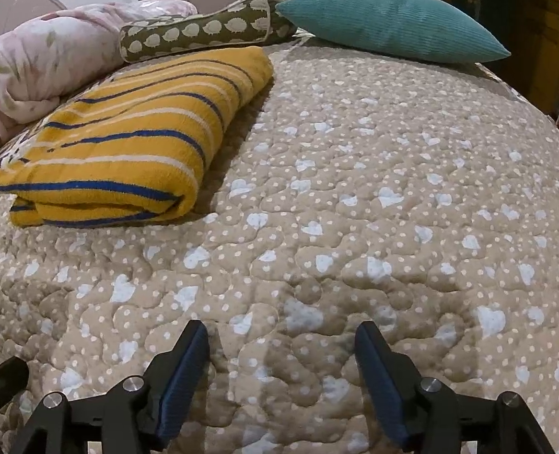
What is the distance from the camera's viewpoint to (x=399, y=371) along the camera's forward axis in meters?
0.08

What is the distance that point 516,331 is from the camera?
0.351 ft

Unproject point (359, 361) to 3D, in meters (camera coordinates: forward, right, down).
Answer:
(0.104, 0.032, 0.052)

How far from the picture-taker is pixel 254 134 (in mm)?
240

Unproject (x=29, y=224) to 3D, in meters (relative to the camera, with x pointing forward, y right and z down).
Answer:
(0.187, -0.215, -0.007)

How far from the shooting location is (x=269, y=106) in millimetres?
282

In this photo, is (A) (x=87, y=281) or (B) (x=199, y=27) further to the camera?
(B) (x=199, y=27)

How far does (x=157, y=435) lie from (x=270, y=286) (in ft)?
0.29

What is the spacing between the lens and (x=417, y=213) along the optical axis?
16.7 centimetres

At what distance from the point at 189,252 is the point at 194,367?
0.07 meters

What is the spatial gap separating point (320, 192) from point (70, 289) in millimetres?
166

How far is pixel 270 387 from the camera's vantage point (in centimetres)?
10.6

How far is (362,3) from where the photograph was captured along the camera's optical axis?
1.298 ft

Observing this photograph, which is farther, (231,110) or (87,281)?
(231,110)

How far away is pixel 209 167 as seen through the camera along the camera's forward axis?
0.21 metres

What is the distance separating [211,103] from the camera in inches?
7.47

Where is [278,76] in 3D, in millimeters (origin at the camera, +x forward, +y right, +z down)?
(360, -2, -202)

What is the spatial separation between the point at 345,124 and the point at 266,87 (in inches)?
5.19

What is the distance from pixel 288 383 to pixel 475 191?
18.2 centimetres

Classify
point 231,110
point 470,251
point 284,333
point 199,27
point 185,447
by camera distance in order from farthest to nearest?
point 199,27, point 231,110, point 470,251, point 284,333, point 185,447

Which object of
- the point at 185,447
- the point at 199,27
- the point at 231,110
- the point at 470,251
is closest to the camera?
the point at 185,447

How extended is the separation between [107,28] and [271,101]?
597 mm

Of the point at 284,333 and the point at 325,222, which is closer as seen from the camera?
the point at 284,333
